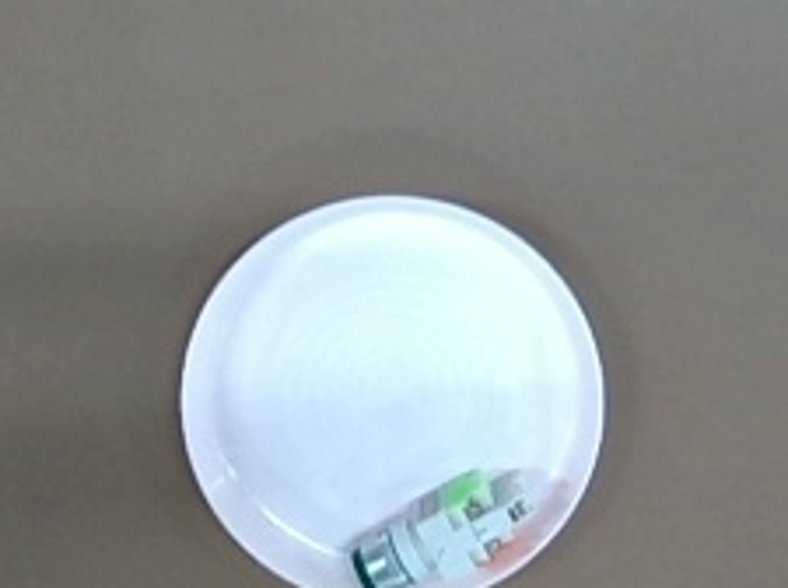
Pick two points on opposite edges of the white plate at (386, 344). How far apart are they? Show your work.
Actual size ≈ 18.3 cm
Edge pixels: (183, 402), (600, 402)
Size in the image = 600 − 183 = 417 px
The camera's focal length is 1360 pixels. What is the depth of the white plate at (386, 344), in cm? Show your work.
Depth = focal length × actual size ÷ size in the image = 1360 × 18.3 ÷ 417 = 59.7 cm
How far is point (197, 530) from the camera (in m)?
0.62
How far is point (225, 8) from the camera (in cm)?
58.9
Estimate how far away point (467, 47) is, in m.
0.59
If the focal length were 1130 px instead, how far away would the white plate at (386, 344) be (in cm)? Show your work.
Depth = focal length × actual size ÷ size in the image = 1130 × 18.3 ÷ 417 = 49.6 cm
